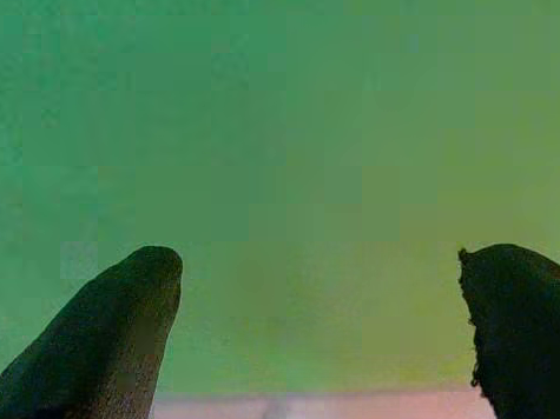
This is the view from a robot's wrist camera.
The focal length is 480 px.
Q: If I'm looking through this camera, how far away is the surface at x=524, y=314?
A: 0.078 meters
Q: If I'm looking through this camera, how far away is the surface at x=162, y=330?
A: 0.091 meters
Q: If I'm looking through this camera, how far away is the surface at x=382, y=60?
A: 0.128 meters
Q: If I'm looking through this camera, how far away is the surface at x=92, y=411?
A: 0.061 meters
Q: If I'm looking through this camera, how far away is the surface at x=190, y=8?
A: 0.122 meters
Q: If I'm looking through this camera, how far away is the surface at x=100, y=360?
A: 0.065 meters
